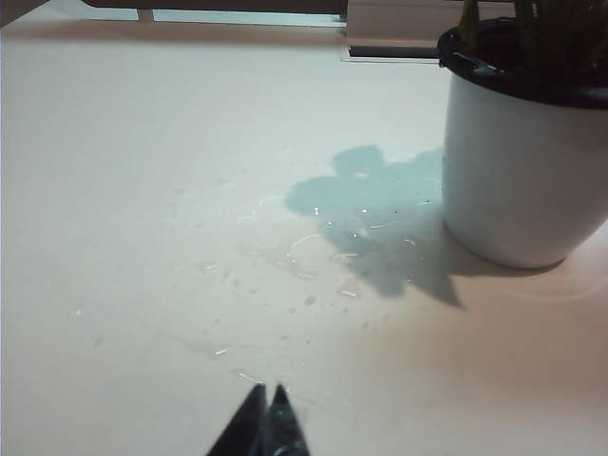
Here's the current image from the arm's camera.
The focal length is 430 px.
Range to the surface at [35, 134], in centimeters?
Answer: 41.4 cm
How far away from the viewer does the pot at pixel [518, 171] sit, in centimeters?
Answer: 23.4 cm
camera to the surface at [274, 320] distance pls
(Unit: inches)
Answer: 10.0 in
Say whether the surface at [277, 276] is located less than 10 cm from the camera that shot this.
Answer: No
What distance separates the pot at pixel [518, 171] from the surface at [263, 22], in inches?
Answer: 23.8 in
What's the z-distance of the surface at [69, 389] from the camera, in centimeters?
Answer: 21.9 cm
